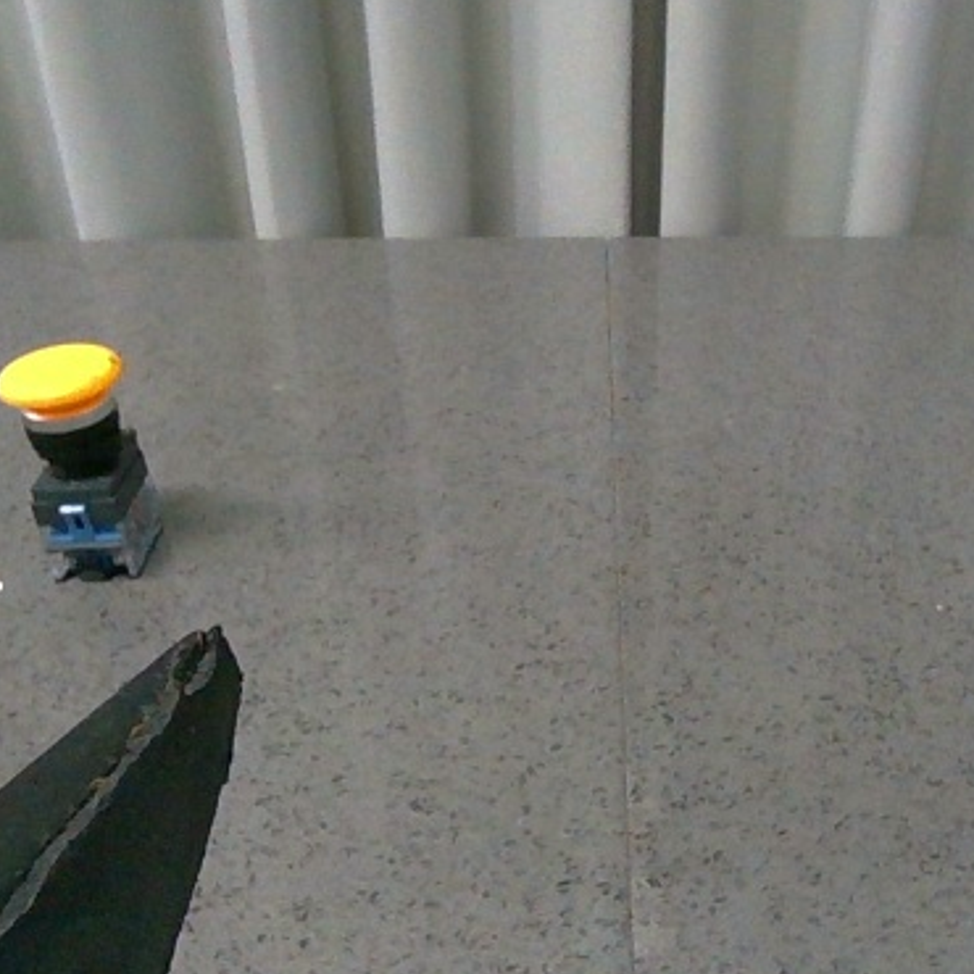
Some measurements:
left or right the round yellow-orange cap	left
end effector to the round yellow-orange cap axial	0.22 metres
